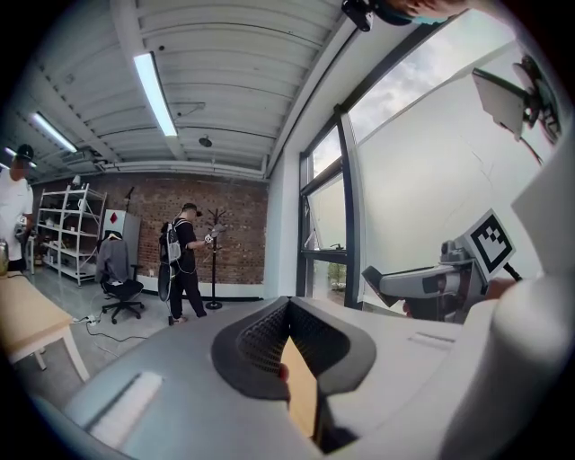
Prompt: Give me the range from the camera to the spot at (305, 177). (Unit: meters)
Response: About 1.918 m.

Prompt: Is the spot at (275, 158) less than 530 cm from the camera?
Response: Yes

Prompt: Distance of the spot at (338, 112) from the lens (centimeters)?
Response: Looks like 107.2 cm.

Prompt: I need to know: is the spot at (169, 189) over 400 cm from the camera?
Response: No

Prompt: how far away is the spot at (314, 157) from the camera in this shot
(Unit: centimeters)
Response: Its depth is about 188.1 cm.

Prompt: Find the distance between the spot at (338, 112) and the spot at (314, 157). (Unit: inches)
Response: I'd say 32.4 in.

